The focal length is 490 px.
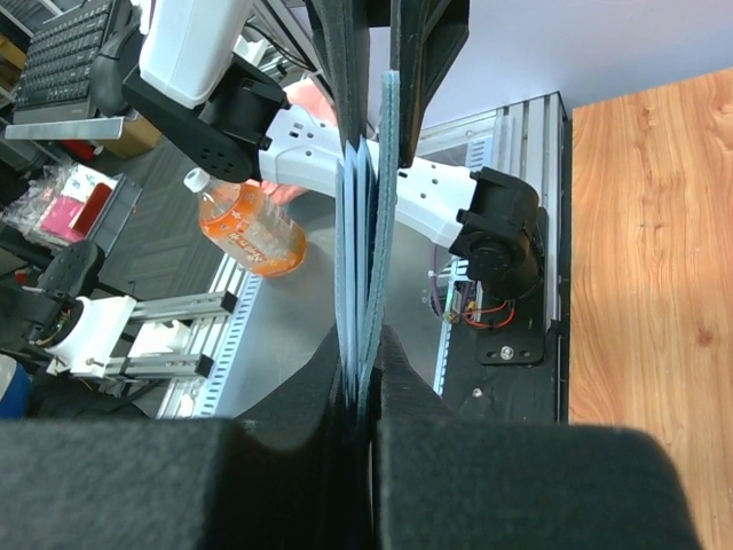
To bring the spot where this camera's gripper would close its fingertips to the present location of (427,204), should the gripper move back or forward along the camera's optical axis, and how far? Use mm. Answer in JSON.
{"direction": "forward", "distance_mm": 287}

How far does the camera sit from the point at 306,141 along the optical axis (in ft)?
1.440

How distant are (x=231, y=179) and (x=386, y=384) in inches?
16.10

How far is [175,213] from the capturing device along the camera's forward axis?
9.968 feet

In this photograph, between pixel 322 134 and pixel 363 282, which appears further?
pixel 322 134

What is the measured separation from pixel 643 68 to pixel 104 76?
24.97 inches

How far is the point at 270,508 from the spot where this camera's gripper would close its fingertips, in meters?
0.103

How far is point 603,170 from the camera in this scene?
1.874ft

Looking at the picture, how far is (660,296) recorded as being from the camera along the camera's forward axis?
18.03 inches

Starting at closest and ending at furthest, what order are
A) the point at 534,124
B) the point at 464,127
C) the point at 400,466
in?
1. the point at 400,466
2. the point at 534,124
3. the point at 464,127

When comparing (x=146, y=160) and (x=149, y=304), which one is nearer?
(x=149, y=304)

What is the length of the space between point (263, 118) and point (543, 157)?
0.374m

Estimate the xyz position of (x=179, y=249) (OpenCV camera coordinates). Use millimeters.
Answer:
(-1031, -143, 2753)

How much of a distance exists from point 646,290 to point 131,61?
0.549m

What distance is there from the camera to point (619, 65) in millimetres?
626

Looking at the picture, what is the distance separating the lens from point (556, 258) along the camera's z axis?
0.539 metres

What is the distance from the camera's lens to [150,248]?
116.97 inches

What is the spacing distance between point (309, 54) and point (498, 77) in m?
0.269

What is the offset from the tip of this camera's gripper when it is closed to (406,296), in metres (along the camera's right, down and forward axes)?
(0.051, 0.008, 0.475)

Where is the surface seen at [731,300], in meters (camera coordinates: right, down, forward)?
(0.325, 0.023, 0.422)

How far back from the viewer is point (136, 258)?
298.5 cm

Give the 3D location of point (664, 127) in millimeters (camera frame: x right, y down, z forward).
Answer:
(349, -172, 556)

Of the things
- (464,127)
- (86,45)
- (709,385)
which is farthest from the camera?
(464,127)

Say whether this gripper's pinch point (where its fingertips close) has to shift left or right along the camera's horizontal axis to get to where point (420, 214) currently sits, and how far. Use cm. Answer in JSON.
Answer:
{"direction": "right", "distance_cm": 5.0}

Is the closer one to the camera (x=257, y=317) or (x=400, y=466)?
(x=400, y=466)

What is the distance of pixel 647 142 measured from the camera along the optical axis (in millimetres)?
557

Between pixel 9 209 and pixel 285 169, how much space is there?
380.0cm
